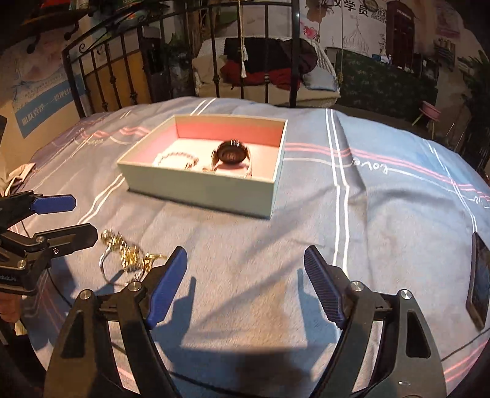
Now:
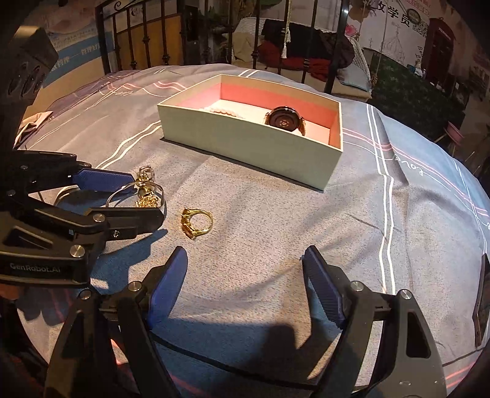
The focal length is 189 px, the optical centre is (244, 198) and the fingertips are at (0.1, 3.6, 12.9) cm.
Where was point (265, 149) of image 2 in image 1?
[208, 193]
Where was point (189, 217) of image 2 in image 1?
[151, 262]
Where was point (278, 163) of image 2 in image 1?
[223, 201]
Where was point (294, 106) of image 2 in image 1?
[242, 136]
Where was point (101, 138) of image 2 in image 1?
[79, 193]
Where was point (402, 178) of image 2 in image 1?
[359, 184]
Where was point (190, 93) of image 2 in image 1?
[145, 144]
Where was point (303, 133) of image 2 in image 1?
[248, 164]
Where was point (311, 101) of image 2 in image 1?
[259, 128]
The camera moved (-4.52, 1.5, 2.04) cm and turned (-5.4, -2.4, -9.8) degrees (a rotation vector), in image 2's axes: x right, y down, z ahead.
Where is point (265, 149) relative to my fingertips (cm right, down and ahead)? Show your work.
In image 1: (208, 193)
Lens distortion: small
Without the rotation = (208, 193) rotated by (5.4, 2.4, 9.8) degrees = (219, 170)
Parallax in x = 219 - 265 = -46 px
Pixels from centre = 219 - 244 = -25 px
Depth = (focal length × move right - pixels from centre × move ahead) / parallax = (189 × (-4.52) - (-25) × 2.04) / (-46) = (-854.28 - (-51)) / (-46) = -803.28 / (-46) = 17.5 cm
Right of the camera ≈ 2.1 cm
Down from the camera ≈ -4.6 cm
From the fingertips = (right, down, depth) - fingertips = (2.1, -4.6, 17.5) - (0.1, 3.6, 12.9) = (2.0, -8.2, 4.6) cm
Is that point where the fingertips would close? no
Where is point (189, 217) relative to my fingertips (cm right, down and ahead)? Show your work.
In image 1: (151, 262)
Lens distortion: too large to triangulate
Depth by eye ≈ 14.0 cm
Right of the camera ≈ -4.2 cm
Down from the camera ≈ 1.5 cm
From the fingertips = (right, down, depth) - fingertips = (-4.2, 1.5, 14.0) - (0.1, 3.6, 12.9) = (-4.3, -2.1, 1.1) cm
Is that point where the fingertips would close? no
